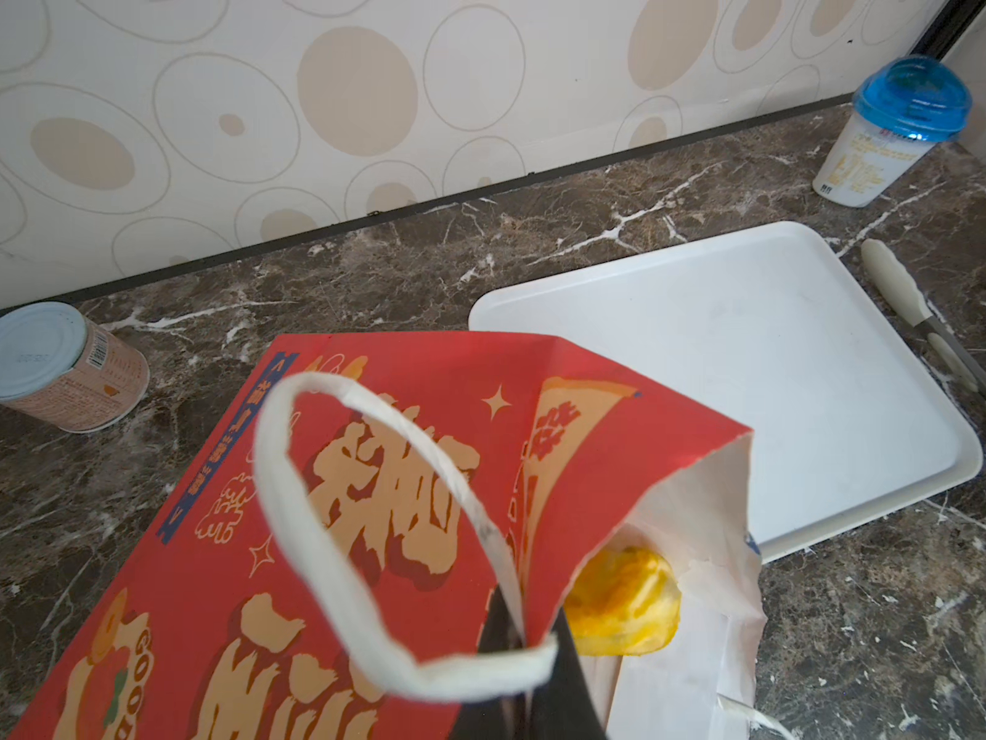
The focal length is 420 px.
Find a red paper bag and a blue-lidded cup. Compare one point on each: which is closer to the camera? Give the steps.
Red paper bag: pixel (206, 651), depth ~ 14.4 cm
Blue-lidded cup: pixel (912, 101), depth ~ 38.7 cm
Comparison: 14.4 < 38.7
Answer: red paper bag
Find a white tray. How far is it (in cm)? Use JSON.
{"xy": [740, 317], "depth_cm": 39.8}
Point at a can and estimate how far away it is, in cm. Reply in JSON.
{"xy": [45, 363], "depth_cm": 29.1}
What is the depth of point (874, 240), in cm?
43.5
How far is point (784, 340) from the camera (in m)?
0.389
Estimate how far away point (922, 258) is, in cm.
44.5
